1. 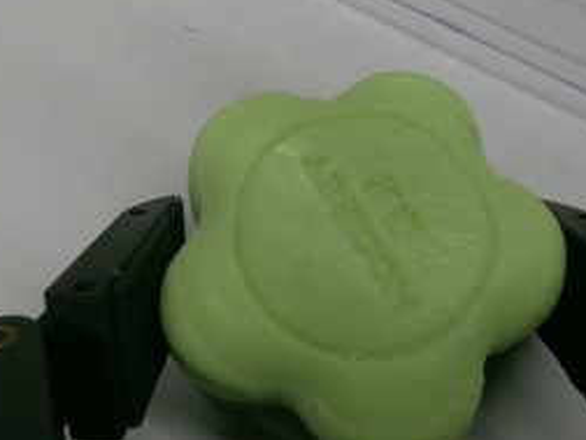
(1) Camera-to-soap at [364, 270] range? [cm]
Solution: 6.3 centimetres
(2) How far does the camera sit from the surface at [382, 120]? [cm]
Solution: 6.9 centimetres
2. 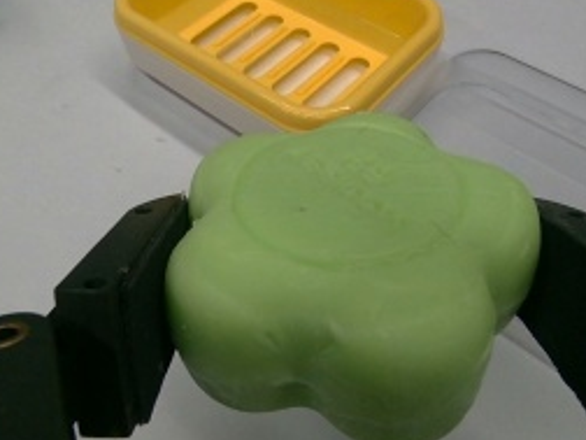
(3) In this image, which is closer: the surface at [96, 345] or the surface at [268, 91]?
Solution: the surface at [96, 345]
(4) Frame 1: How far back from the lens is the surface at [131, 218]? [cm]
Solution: 8.4 centimetres
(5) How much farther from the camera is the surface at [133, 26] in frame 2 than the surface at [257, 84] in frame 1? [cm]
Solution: 9.1 centimetres
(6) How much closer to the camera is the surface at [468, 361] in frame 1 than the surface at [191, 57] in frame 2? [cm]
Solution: 14.0 centimetres
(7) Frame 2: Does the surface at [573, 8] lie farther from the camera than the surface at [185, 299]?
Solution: yes
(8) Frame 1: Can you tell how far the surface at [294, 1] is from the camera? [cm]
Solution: 13.2 centimetres
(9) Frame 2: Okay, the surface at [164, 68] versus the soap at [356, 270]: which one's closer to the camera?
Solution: the soap at [356, 270]
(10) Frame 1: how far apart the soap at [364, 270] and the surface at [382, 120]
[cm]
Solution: 2.1 centimetres
